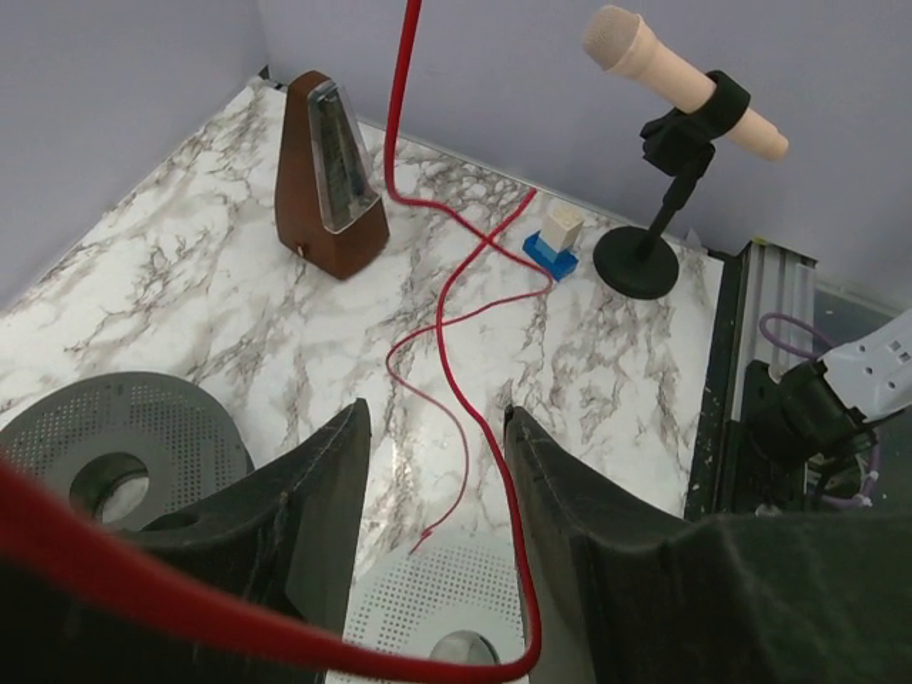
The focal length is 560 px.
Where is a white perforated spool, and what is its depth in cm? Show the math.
Position in the image: (453, 584)
Endpoints: (434, 645), (441, 533)
Apparent size = sqrt((441 - 434)^2 + (645 - 533)^2) = 112 px
True size ≈ 7.9 cm
Depth = focal length * true size / apparent size = 560 * 7.9 / 112 = 39.5 cm
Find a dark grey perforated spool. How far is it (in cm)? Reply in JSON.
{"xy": [109, 428], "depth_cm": 44.6}
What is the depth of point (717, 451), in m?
0.597
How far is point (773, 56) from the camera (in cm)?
58.3
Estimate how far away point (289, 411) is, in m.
0.547
